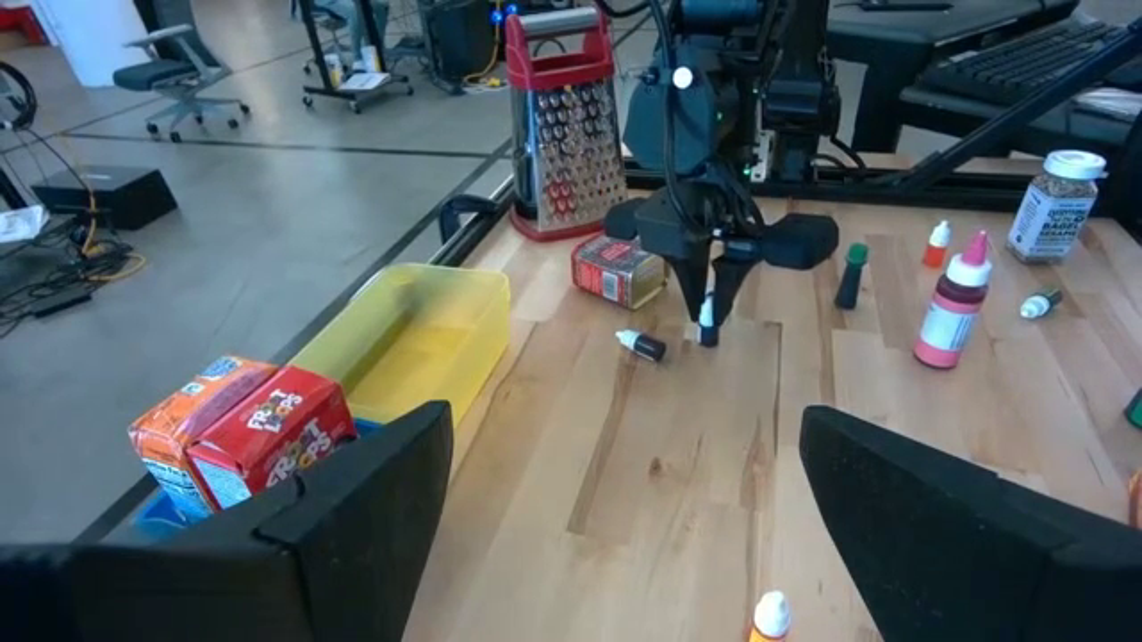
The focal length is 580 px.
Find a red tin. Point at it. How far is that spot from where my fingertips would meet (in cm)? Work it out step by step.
Where the fingertips would meet: at (628, 429), depth ≈ 11.0 cm
Red tin: at (618, 270), depth ≈ 49.6 cm
Forward = object depth - fingertip depth = 49.6 - 11.0 = 38.6 cm
Right of the fingertips ≈ 2.7 cm
Down from the fingertips ≈ -6.9 cm
Straight-line distance = √(forward² + right² + down²) = √(38.6² + 2.7² + (-6.9)²) = 39.3 cm
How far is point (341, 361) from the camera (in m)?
0.459
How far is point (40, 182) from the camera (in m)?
2.461
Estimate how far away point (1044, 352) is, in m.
0.425
